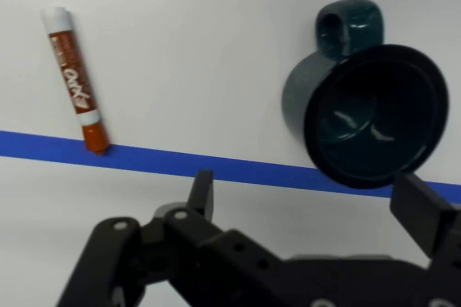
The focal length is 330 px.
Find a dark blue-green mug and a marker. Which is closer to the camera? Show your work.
Dark blue-green mug: at (366, 99), depth: about 28.8 cm
Marker: at (57, 21), depth: about 25.7 cm
Depths: 25.7 < 28.8
Closer: marker
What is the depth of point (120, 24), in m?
0.269
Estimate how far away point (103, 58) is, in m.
0.276
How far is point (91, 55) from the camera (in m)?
0.273
